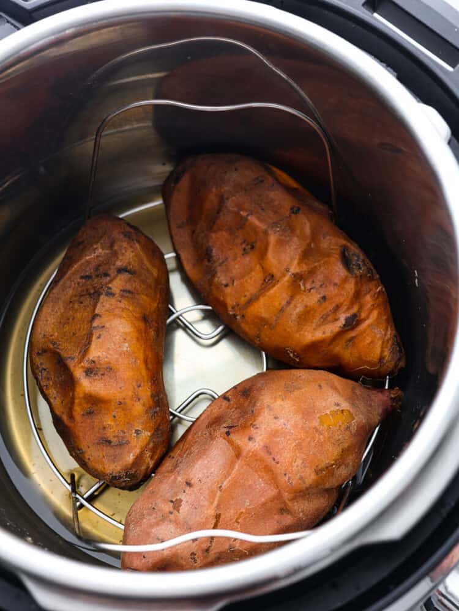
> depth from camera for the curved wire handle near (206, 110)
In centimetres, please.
About 44.7 cm.
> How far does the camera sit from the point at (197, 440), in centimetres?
About 41.9 cm.
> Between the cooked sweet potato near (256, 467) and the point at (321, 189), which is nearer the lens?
The cooked sweet potato near (256, 467).
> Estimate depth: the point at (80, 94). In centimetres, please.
About 45.6 cm.
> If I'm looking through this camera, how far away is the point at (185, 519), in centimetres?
About 39.8 cm.
